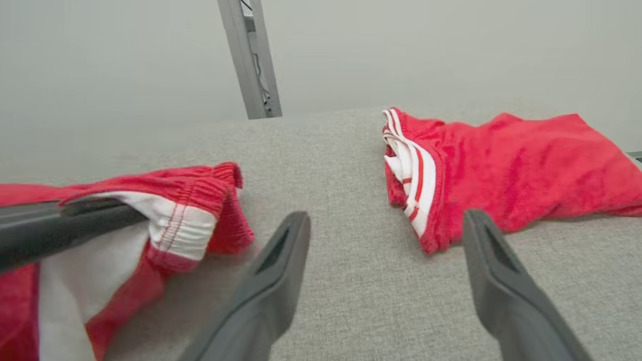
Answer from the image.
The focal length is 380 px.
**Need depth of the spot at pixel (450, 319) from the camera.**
20.1 cm.

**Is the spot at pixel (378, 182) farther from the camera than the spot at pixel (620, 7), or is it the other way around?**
The spot at pixel (620, 7).

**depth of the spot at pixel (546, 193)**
25.2 cm.

